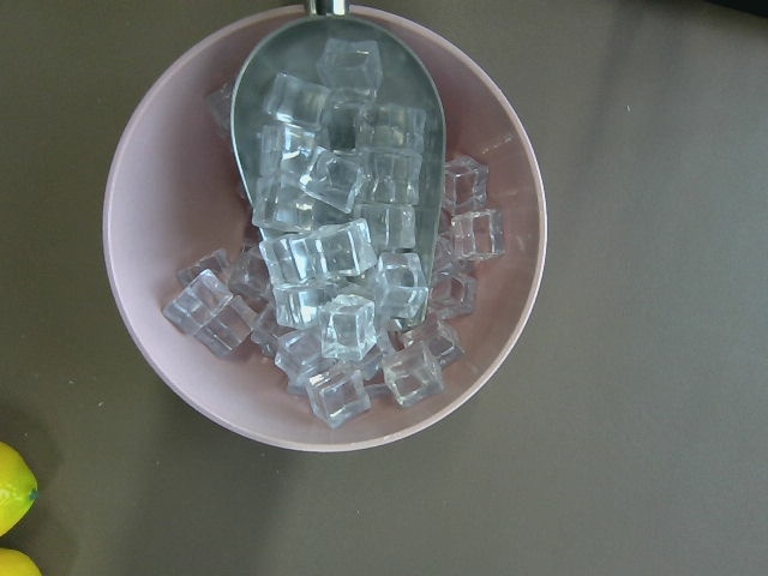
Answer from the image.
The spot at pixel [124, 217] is 8.8 centimetres above the table.
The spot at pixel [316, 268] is 8.8 centimetres above the table.
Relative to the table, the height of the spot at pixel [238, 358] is 4.7 centimetres.
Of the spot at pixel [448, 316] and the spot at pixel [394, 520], the spot at pixel [394, 520] is lower.
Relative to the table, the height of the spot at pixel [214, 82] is 7.5 centimetres.
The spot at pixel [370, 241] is 9.0 centimetres above the table.
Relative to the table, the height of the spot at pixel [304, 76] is 9.0 centimetres.
